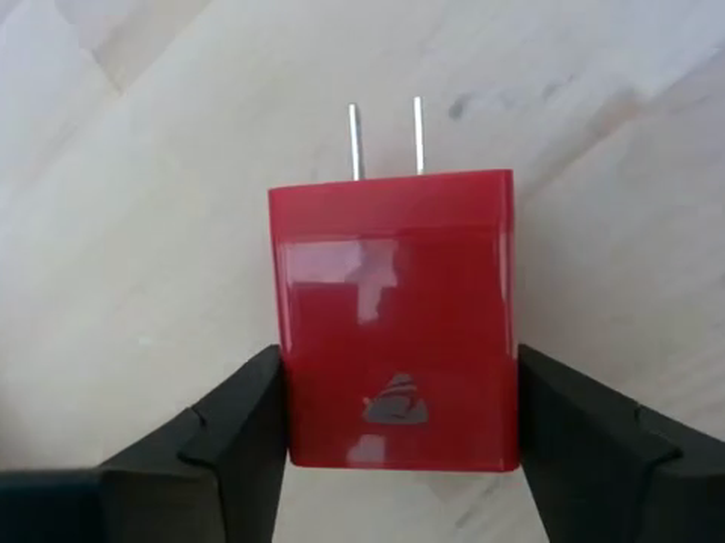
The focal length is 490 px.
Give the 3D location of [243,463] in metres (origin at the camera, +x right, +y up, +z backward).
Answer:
(-0.017, -0.028, -0.070)

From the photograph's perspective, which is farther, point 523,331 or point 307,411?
point 523,331

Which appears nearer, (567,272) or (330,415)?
(330,415)

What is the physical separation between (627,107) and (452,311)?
2.60 inches

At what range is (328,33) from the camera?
12.6 cm

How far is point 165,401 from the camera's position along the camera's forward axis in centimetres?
14.3

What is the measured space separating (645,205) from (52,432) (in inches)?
7.18

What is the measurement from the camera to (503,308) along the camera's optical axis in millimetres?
87

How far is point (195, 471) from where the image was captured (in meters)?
0.057

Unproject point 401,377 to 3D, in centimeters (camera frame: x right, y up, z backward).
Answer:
(0.7, -2.0, -9.0)

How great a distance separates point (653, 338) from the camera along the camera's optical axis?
11.3 cm

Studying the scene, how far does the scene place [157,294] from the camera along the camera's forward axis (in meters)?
0.141

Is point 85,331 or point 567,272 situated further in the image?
point 85,331

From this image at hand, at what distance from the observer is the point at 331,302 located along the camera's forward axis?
0.090 m

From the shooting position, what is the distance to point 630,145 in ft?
0.366

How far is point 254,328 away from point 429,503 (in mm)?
66

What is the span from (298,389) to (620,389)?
2.99 inches
